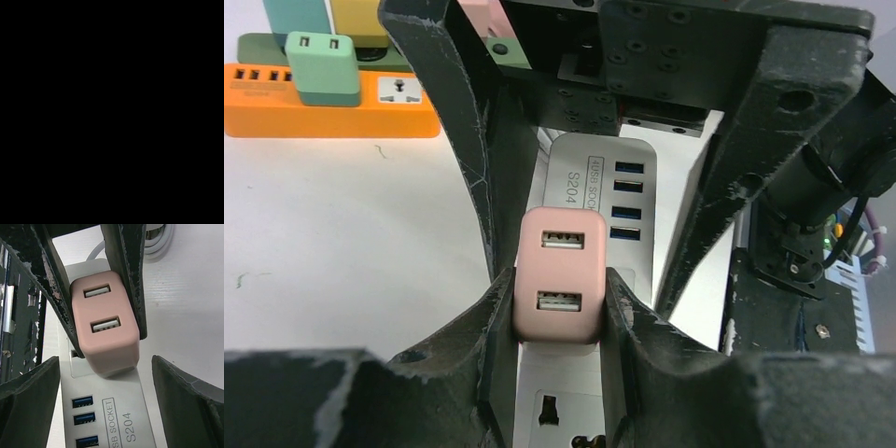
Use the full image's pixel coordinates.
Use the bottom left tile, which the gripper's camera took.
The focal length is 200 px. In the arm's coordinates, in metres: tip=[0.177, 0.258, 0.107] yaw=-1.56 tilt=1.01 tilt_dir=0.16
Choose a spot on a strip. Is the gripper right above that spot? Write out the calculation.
Strip: pixel (116, 411)
Where the gripper would land: (125, 359)
Gap right in the picture ≈ 0.014 m (measured parallel to the ground, though from here the point appears left of the landing spot)
Gap up in the picture ≈ -0.029 m
Picture right, in the arm's axes = (cos(yaw), sin(yaw)) = (cos(-1.56), sin(-1.56)) = (0.011, -1.000)
Picture up, in the arm's axes = (-sin(yaw), cos(yaw)) = (1.000, 0.011)
Move = gap right * picture right + gap up * picture up = 0.014 * (0.011, -1.000) + (-0.029) * (1.000, 0.011) = (-0.029, -0.014) m
Target = tip + move = (0.177, 0.258) + (-0.029, -0.014) = (0.148, 0.244) m
Distance to move = sqrt((-0.029)^2 + (-0.014)^2) = 0.032 m
Lined up (within 0.02 m)? 0.032 >= 0.02, so no
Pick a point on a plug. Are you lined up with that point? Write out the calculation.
Plug: pixel (106, 327)
Where the gripper would land: (125, 359)
Gap right in the picture ≈ 0.015 m (measured parallel to the ground, though from here the point appears left of the landing spot)
Gap up in the picture ≈ 0.014 m
Picture right, in the arm's axes = (cos(yaw), sin(yaw)) = (cos(-1.56), sin(-1.56)) = (0.011, -1.000)
Picture up, in the arm's axes = (-sin(yaw), cos(yaw)) = (1.000, 0.011)
Move = gap right * picture right + gap up * picture up = 0.015 * (0.011, -1.000) + 0.014 * (1.000, 0.011) = (0.014, -0.015) m
Target = tip + move = (0.177, 0.258) + (0.014, -0.015) = (0.191, 0.243) m
Distance to move = sqrt(0.014^2 + (-0.015)^2) = 0.021 m
Lined up (within 0.02 m)? 0.021 >= 0.02, so no
